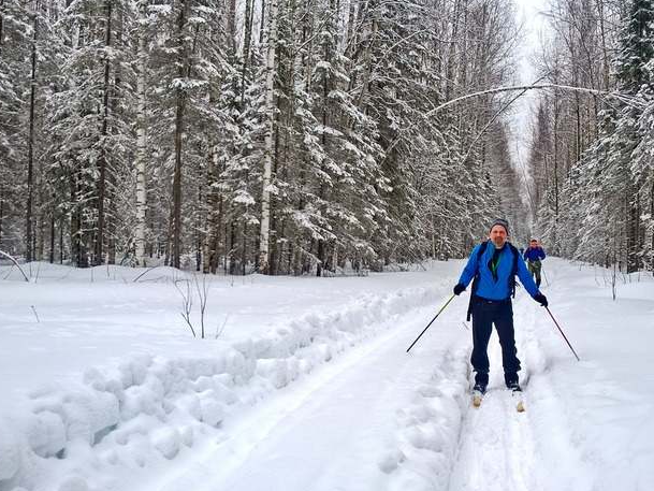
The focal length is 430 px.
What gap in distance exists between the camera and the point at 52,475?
308 cm

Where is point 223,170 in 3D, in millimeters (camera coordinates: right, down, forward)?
(-4095, -3072, 18904)

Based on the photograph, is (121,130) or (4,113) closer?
(121,130)

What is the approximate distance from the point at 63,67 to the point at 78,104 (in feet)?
8.93

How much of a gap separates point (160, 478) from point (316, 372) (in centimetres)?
277

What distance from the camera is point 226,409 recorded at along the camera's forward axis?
447 centimetres

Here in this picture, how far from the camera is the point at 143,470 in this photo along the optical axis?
341 cm

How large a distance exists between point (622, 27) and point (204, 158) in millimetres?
18720

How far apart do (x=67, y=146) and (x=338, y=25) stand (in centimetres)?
1245

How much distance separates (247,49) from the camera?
21464 mm

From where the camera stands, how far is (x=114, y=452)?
11.3 ft

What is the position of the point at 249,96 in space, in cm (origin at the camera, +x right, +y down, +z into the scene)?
(-294, -594, 1823)

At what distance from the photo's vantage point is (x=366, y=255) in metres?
16.9

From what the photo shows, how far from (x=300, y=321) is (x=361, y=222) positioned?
33.4 feet

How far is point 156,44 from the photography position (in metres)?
15.9

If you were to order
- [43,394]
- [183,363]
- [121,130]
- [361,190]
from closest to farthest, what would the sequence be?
[43,394]
[183,363]
[361,190]
[121,130]

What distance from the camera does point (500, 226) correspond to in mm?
5382

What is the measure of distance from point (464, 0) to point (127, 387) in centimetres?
2324

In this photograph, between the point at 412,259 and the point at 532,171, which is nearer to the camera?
the point at 412,259

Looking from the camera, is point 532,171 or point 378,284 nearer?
point 378,284

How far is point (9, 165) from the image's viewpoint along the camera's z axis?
1050 inches

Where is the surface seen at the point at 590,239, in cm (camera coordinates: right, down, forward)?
(1534, -39, 2330)

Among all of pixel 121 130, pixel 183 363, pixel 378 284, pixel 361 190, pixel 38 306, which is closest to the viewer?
pixel 183 363
